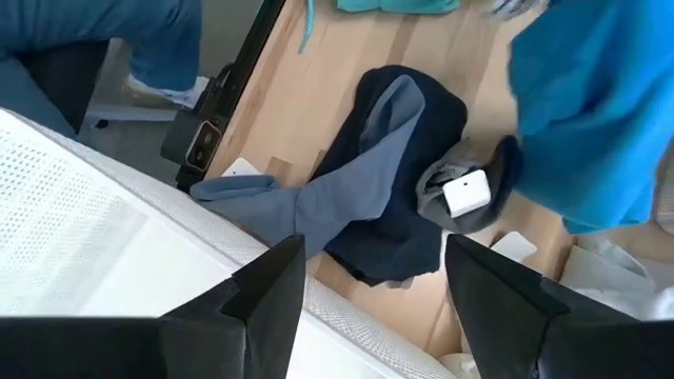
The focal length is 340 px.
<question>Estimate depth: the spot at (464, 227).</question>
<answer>About 0.319 m</answer>
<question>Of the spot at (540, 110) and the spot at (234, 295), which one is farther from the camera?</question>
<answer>The spot at (540, 110)</answer>
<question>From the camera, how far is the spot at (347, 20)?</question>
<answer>About 0.372 m</answer>
